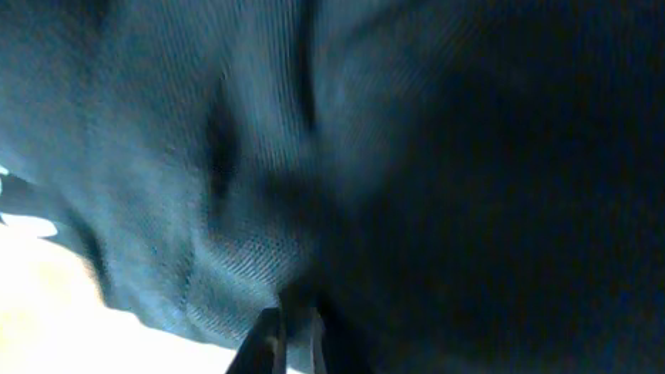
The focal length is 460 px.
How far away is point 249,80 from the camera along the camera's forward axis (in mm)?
95

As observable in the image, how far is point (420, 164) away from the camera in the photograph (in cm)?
9.6

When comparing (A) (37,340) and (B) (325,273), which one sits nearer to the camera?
(B) (325,273)

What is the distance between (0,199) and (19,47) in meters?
0.07

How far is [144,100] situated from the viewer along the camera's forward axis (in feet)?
0.34

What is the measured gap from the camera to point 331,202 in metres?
0.10

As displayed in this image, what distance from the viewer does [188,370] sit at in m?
0.19

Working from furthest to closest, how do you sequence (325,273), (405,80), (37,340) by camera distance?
(37,340), (325,273), (405,80)

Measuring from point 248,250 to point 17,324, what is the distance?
192 mm

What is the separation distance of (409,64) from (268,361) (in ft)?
0.19

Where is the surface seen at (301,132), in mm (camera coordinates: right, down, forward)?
(-7, -12, 99)

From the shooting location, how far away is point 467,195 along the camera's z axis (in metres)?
0.10

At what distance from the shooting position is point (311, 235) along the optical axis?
0.11 meters

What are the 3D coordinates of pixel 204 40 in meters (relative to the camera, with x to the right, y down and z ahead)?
(-0.026, -0.030, 0.092)

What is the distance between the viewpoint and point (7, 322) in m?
0.23

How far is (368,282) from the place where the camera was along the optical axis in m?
0.11

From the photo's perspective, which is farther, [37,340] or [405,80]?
[37,340]

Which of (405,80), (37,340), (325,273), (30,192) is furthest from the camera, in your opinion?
(37,340)

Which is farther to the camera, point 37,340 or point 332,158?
point 37,340

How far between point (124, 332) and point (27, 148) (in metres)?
0.10

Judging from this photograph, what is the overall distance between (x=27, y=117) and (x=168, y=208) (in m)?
0.04

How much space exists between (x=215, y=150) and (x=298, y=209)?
0.02 m

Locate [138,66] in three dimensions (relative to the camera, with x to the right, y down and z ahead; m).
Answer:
(-0.043, -0.027, 0.099)
